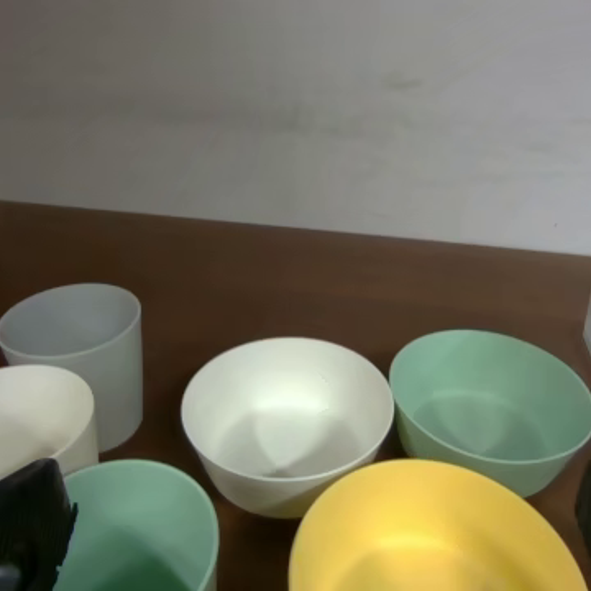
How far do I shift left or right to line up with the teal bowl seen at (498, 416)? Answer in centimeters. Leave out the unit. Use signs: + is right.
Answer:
11.4
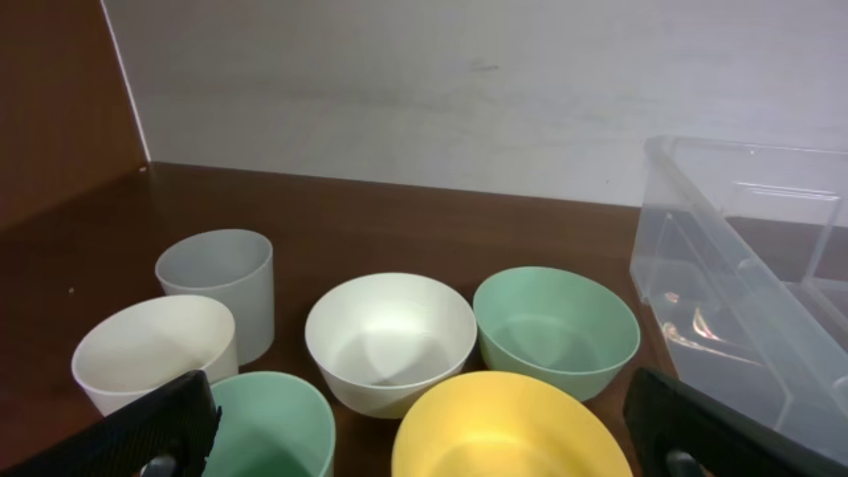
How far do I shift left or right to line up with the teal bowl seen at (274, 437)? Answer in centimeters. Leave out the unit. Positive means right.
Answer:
-7.8
